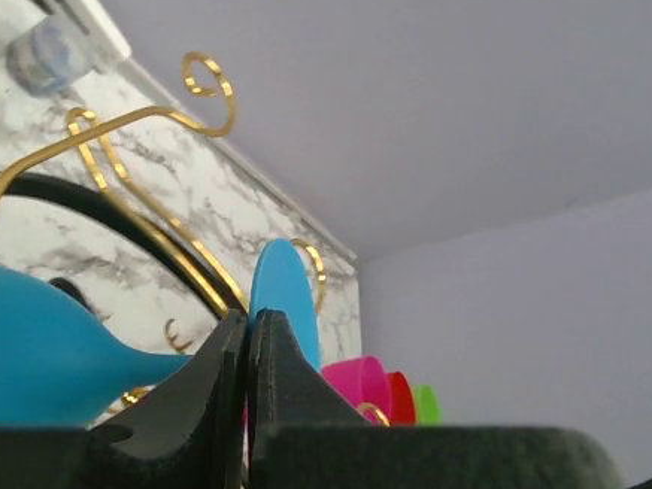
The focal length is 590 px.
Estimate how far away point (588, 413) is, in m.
0.868
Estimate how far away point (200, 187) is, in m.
0.757
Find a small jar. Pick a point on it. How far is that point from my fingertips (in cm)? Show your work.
Where the fingertips would meet: pixel (253, 322), depth ≈ 14.9 cm
Small jar: pixel (52, 55), depth ≈ 52.5 cm
Forward = object depth - fingertip depth = 52.5 - 14.9 = 37.6 cm
Right of the fingertips ≈ -19.9 cm
Down from the fingertips ≈ -19.3 cm
Straight-line distance = sqrt(forward^2 + right^2 + down^2) = sqrt(37.6^2 + (-19.9)^2 + (-19.3)^2) = 46.7 cm
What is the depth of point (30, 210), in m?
0.521
